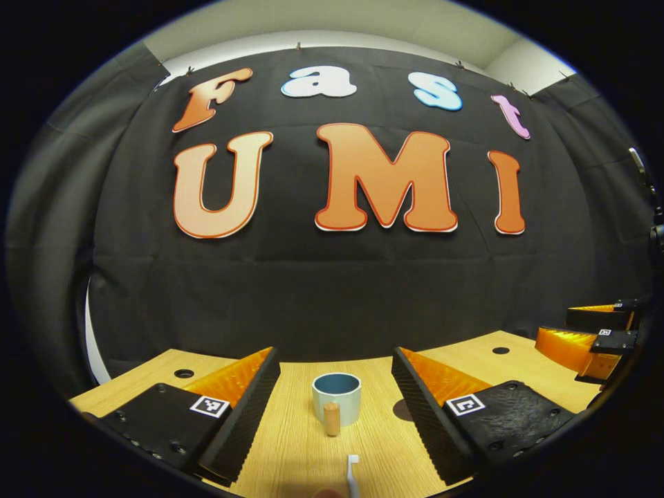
Question: Checking: how far is the pale blue cup at (336, 396) from the spot at pixel (303, 204) (cm)? Round it. Write numbers in words.
Answer: Forty-nine centimetres

Question: Tell me the distance between the spot at pixel (473, 218) and the spot at pixel (182, 207). In cm, please. Round it. Write numbers in words.
Answer: Eighty-five centimetres

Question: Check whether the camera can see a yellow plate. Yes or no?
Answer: No

Question: I'm checking: the spot at pixel (216, 323) further than 94 centimetres from the camera? Yes or no?
Answer: No

